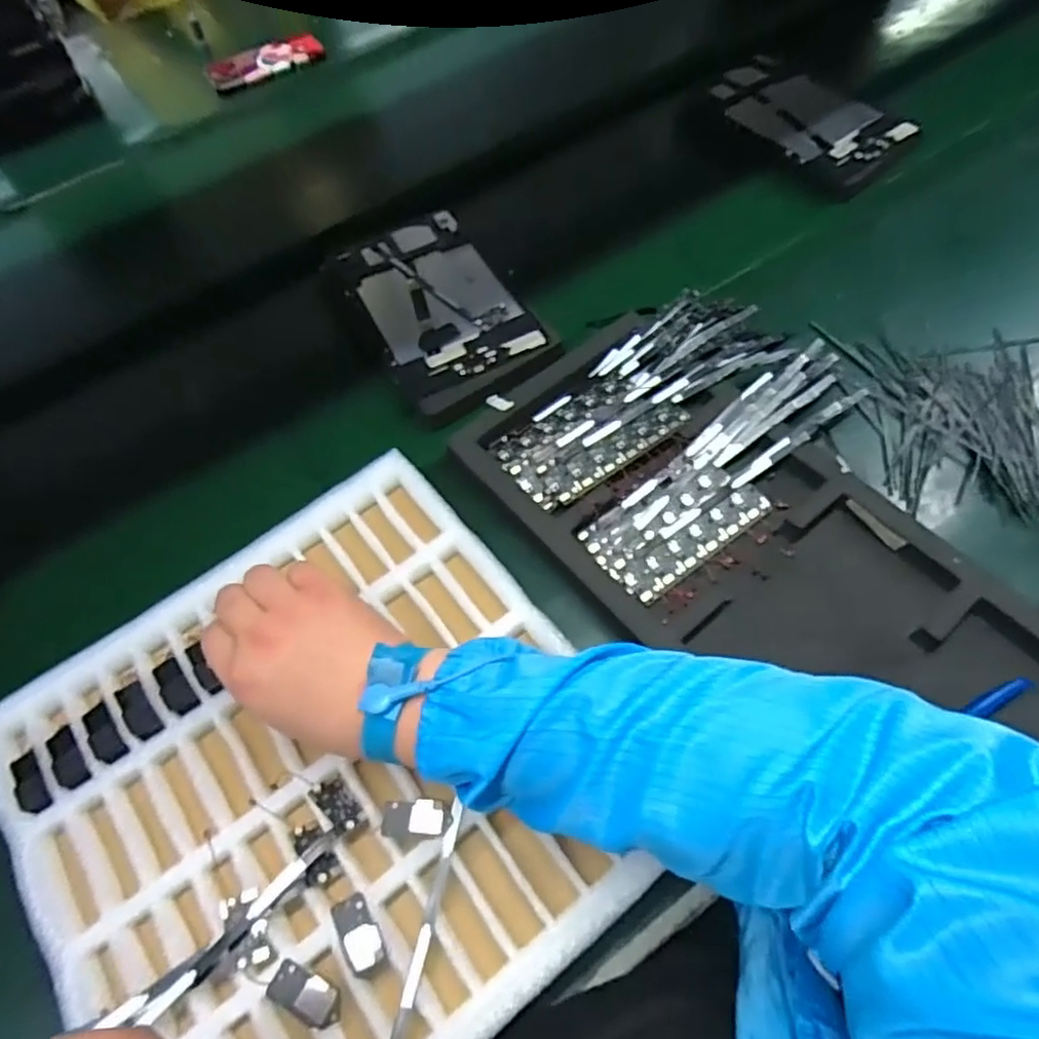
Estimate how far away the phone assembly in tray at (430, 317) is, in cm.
66.8
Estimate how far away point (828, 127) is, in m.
0.764
